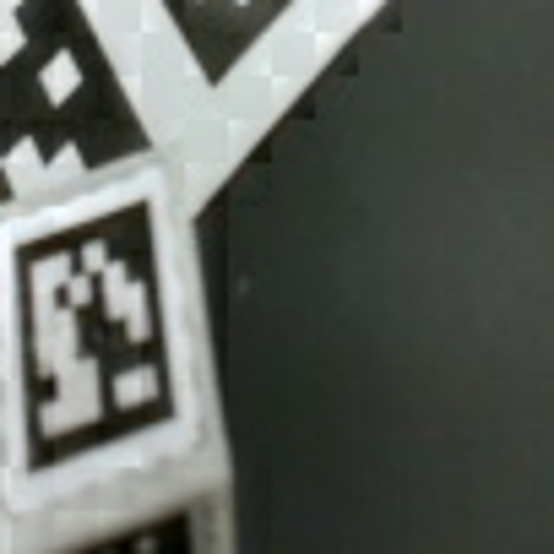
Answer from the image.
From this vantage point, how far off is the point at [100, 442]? Roughly 0.109 m.
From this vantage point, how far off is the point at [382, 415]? Roughly 0.144 m.
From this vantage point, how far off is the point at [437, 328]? Roughly 0.149 m.
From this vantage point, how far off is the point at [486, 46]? Roughly 0.167 m.
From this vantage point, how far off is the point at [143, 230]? Roughly 0.119 m.
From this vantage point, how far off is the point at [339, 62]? Roughly 0.166 m.
